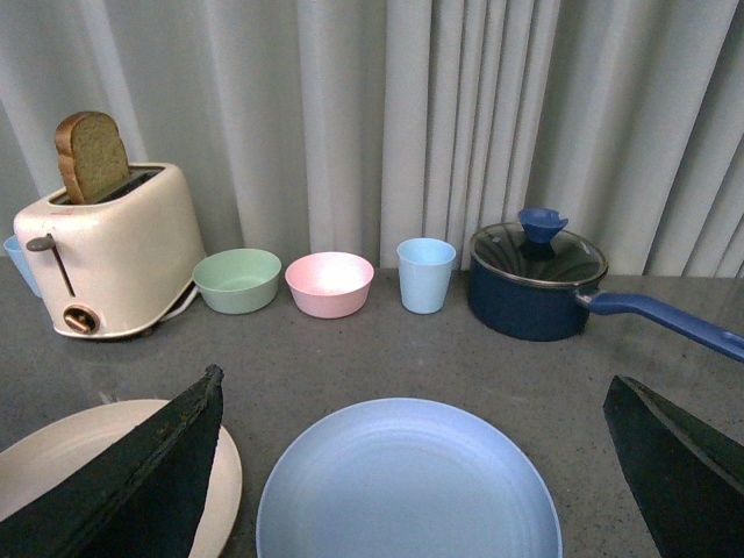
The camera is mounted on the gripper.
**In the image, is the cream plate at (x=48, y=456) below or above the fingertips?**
The cream plate at (x=48, y=456) appears below the fingertips in the image.

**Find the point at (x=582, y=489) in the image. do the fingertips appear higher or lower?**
In the image, the fingertips appear higher than the point at (x=582, y=489).

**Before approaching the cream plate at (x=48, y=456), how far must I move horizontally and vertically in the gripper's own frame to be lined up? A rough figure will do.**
The gripper should go 11 inches to the left and 10 inches down.

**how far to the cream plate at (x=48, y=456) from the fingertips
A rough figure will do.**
Something like 17 inches.

